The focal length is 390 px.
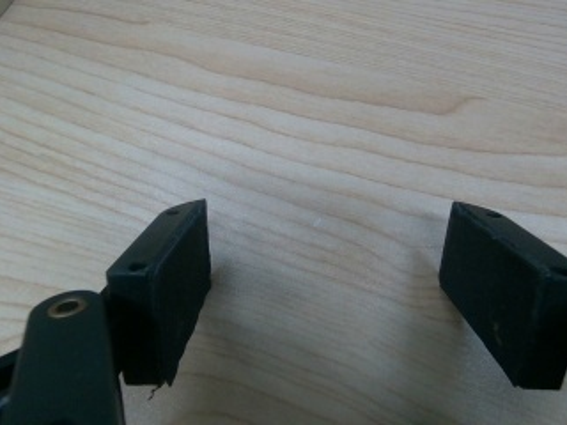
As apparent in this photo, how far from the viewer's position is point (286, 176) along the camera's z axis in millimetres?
124

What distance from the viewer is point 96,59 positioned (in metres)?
0.15

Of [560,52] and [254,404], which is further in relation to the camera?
[560,52]

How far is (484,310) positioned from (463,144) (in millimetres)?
71

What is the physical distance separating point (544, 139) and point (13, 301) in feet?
0.57

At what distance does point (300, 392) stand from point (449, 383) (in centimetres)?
3.7

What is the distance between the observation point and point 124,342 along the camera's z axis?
0.07 meters

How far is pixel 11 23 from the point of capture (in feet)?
0.54

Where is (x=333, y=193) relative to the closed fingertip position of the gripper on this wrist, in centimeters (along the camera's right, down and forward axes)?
(0.6, -1.2, 0.9)

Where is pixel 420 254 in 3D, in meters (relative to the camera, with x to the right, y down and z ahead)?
(0.040, 0.012, 0.111)

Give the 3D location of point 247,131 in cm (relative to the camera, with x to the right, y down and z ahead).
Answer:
(-1.3, -2.8, 13.4)

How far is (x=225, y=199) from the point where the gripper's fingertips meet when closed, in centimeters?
3.1

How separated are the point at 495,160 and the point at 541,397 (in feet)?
0.24

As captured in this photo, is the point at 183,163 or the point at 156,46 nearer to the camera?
the point at 183,163

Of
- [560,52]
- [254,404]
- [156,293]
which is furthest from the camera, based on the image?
[560,52]

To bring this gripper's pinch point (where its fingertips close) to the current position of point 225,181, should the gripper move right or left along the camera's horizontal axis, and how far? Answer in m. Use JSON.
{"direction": "left", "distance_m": 0.029}

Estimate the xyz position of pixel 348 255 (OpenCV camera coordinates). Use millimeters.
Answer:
(19, 12, 111)

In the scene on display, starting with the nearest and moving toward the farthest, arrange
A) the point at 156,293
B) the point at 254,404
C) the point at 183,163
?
the point at 156,293, the point at 254,404, the point at 183,163

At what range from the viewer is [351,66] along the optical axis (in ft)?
0.49

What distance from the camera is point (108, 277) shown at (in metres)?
0.06

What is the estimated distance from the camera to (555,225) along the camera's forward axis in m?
0.11

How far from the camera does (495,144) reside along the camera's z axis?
12.9cm

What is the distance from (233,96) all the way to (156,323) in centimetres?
9.8

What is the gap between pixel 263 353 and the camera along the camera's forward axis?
0.322ft

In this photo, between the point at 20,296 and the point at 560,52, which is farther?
the point at 560,52

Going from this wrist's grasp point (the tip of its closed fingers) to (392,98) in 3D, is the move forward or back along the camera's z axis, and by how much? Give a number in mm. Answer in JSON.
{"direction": "forward", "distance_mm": 28}

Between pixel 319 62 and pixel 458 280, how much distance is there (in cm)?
10.0
